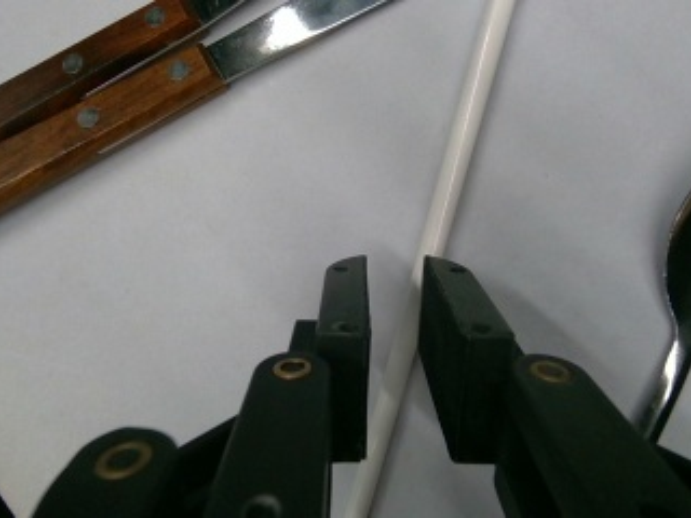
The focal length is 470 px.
Q1. How far does the camera sit from the spot at 432,65? Answer in inches. Leave out the unit.
A1. 5.1

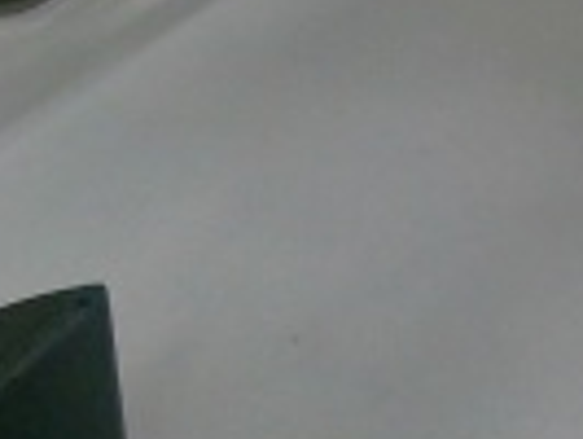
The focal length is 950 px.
Q2. How far does the camera sit from the spot at 313,81? Answer in inches. Leave out the unit.
A2. 8.3

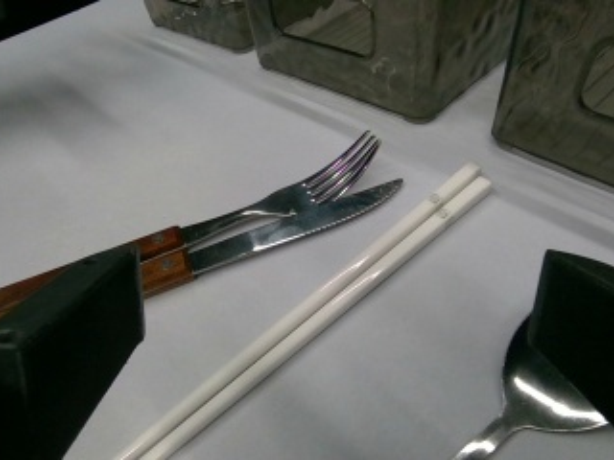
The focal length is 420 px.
Q3. How far does the camera sit from the spot at 304,319? Answer in inches. Leave out the unit.
A3. 6.4

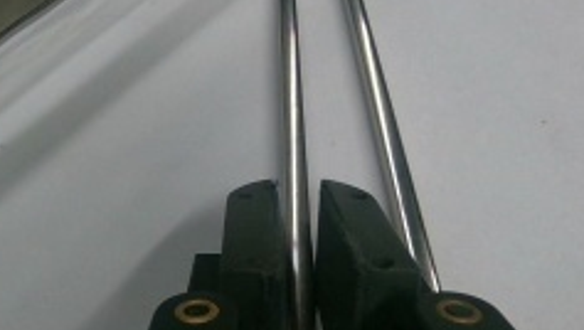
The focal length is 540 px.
Q4. How far does the camera sit from the spot at 444,222? Answer in inches. Leave out the unit.
A4. 4.9

